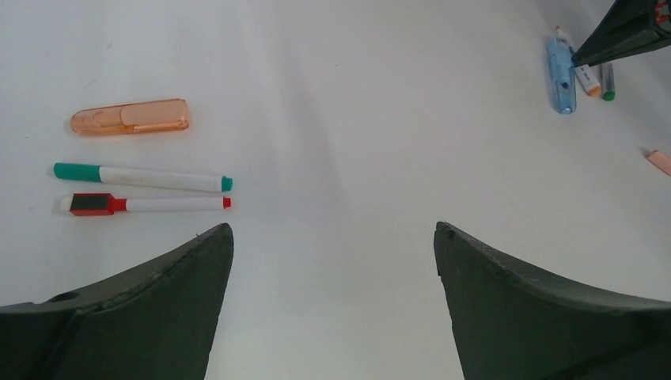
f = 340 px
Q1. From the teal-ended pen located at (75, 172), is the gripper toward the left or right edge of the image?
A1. right

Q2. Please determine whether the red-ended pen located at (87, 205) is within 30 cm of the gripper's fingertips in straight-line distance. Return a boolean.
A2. true

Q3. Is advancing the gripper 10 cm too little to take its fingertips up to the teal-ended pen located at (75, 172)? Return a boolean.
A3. false

